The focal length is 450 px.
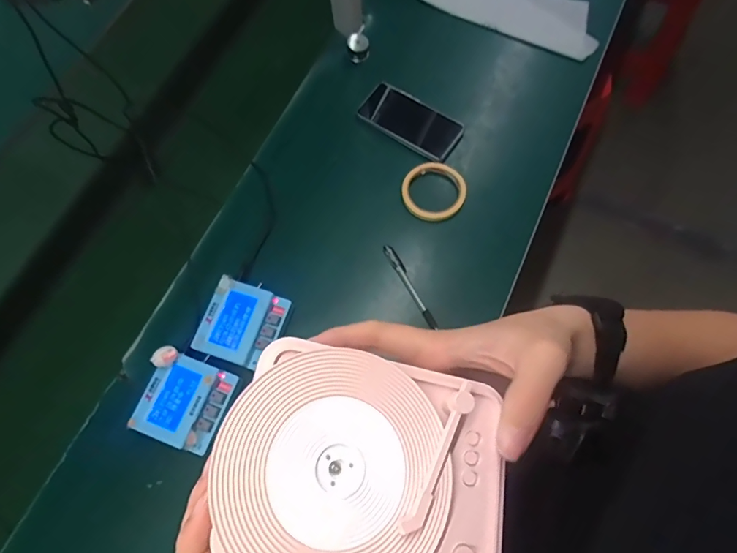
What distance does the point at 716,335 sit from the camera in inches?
12.47

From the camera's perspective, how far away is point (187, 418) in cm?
54.5

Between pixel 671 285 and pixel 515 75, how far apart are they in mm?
1142

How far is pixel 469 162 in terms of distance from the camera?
2.315ft

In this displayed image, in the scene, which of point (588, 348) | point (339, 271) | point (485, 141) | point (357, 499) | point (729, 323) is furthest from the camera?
point (485, 141)

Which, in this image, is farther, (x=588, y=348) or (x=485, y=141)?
(x=485, y=141)

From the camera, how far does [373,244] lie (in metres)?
0.656

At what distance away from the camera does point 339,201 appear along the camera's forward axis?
688 mm

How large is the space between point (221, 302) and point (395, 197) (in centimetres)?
29.9

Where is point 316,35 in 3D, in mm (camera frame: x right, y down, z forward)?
(-88, -407, 758)

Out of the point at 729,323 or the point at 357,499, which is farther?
the point at 729,323

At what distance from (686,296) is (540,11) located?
1.157 metres

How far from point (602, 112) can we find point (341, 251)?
791mm

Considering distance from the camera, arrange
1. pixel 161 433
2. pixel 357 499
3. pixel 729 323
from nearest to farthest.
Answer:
1. pixel 357 499
2. pixel 729 323
3. pixel 161 433

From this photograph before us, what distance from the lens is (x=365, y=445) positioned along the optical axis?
0.648 ft

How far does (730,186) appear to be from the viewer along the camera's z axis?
146.7cm

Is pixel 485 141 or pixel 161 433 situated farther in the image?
pixel 485 141

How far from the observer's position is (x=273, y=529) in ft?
0.574

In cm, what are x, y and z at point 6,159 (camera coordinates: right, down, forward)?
(-63.4, -20.5, 78.6)

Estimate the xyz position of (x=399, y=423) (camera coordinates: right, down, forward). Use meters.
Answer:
(0.014, 0.067, 0.204)

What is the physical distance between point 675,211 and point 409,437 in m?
1.747

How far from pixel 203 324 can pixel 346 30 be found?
0.546 metres

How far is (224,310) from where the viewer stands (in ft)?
1.933
